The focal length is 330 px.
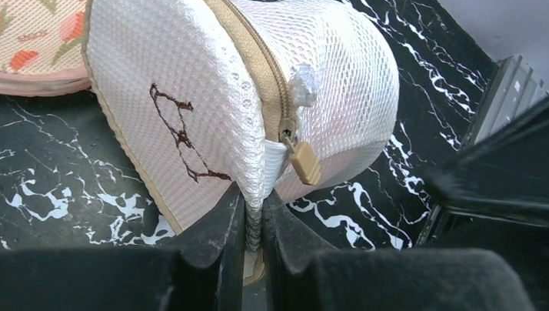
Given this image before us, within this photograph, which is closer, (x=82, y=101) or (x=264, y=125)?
(x=264, y=125)

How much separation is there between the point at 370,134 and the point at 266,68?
0.09m

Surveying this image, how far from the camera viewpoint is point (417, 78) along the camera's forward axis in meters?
0.45

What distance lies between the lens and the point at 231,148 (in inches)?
4.64

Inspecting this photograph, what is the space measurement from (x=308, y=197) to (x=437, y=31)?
1.090 feet

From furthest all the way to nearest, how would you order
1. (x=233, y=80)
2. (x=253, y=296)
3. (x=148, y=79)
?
1. (x=253, y=296)
2. (x=148, y=79)
3. (x=233, y=80)

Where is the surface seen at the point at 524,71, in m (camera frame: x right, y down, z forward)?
(0.400, -0.135, 0.543)

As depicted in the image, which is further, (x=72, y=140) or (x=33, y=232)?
(x=72, y=140)

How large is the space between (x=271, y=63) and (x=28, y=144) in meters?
0.24

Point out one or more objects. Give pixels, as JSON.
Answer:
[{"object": "beige mesh laundry bag", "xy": [191, 75]}]

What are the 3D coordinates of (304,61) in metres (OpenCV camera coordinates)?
(0.012, -0.037, 0.129)

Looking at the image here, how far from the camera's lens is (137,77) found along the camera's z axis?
0.487 feet

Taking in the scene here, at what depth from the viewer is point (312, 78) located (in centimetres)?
12.4

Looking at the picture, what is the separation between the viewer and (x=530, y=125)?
124 millimetres

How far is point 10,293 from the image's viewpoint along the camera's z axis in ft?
0.10

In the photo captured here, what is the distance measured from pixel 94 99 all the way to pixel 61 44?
0.05m

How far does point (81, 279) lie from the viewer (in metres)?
0.03

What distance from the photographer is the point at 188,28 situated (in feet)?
0.36
